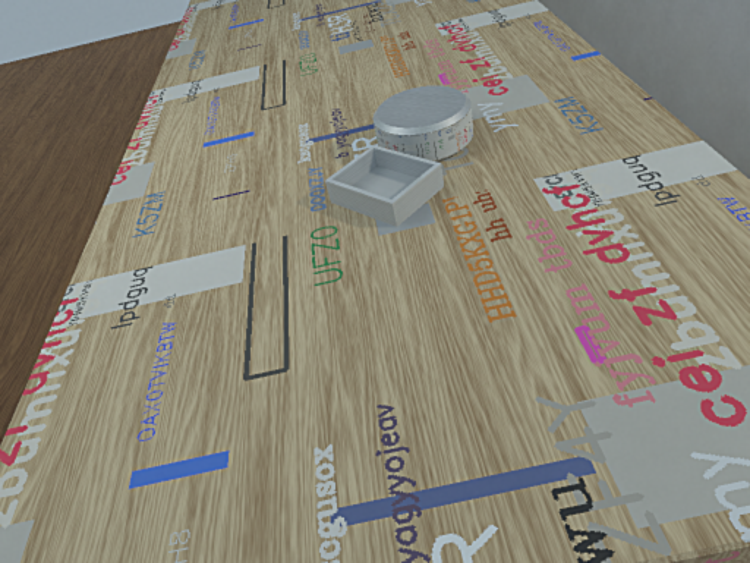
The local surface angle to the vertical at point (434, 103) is 90 deg.
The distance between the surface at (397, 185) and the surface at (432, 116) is 6.6 centimetres.
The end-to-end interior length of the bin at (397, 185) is 6.4 centimetres.
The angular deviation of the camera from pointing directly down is 49 deg.
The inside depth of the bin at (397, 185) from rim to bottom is 1.7 centimetres.
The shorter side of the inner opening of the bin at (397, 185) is 5.2 centimetres.
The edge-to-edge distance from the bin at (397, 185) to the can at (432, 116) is 0.8 centimetres.
